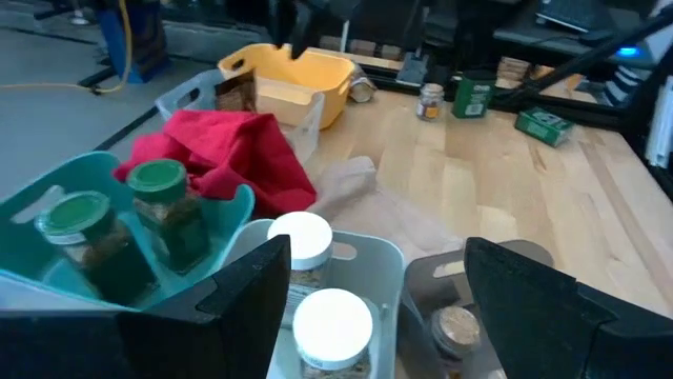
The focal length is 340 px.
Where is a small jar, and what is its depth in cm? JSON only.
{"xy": [332, 324], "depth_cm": 19.7}
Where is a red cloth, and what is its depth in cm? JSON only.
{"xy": [229, 146], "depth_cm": 36.5}
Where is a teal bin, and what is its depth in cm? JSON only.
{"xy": [34, 264], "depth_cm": 31.9}
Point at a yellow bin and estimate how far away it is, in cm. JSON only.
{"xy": [319, 72], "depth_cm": 64.0}
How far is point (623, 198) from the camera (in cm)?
50.7
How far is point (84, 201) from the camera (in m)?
0.260
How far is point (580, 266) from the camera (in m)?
0.397
